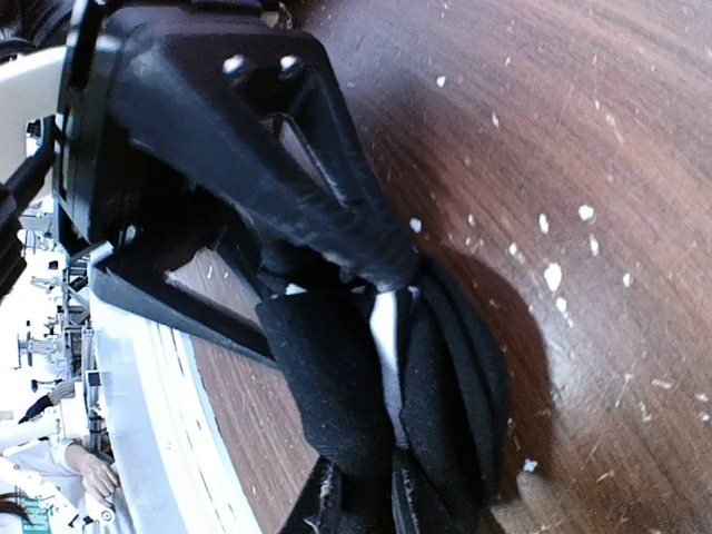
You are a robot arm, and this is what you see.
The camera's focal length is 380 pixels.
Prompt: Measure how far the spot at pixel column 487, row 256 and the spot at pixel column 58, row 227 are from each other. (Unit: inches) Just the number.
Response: 5.4

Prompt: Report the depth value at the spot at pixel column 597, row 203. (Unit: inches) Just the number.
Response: 2.7

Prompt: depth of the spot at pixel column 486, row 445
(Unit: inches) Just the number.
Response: 3.0

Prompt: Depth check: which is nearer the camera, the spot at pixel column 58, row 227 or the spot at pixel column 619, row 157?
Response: spot at pixel column 619, row 157

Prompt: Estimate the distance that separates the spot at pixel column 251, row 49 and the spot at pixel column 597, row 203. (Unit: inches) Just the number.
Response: 3.2

